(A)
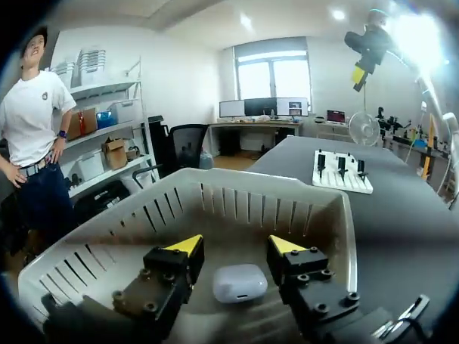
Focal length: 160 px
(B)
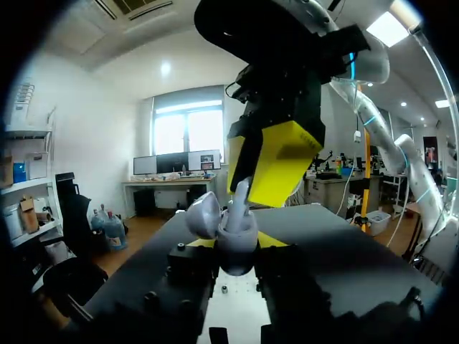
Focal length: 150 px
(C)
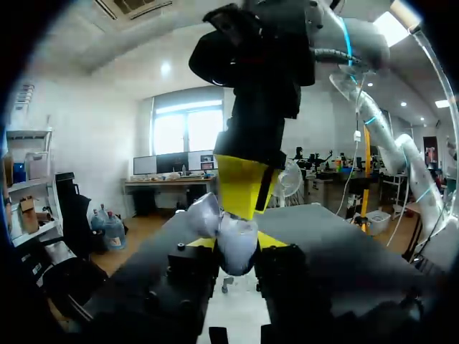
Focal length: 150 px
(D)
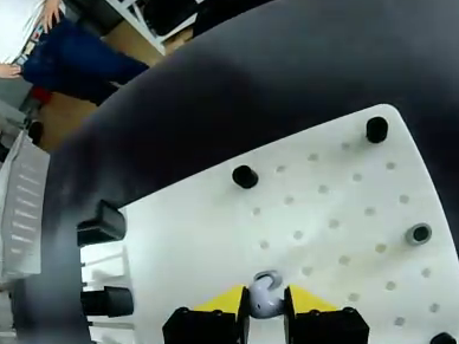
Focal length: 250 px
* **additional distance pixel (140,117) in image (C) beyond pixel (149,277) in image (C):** 8 feet.
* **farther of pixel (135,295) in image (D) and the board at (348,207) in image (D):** Pixel (135,295) in image (D).
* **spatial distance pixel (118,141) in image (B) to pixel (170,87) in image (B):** 5 feet.
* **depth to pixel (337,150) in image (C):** 9 feet.
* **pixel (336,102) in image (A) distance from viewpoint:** 7 feet.
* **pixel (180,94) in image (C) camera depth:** 9 feet.
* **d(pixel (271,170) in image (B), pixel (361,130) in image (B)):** 13 feet.
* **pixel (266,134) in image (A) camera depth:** 10 feet.
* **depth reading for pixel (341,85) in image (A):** 7 feet.
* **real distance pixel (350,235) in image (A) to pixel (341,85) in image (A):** 11 feet.
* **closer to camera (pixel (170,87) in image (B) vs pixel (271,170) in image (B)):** Pixel (271,170) in image (B).
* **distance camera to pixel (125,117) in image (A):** 4 feet.
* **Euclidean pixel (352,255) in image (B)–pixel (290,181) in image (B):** 1 foot.
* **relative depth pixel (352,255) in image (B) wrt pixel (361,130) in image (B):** -7 feet.
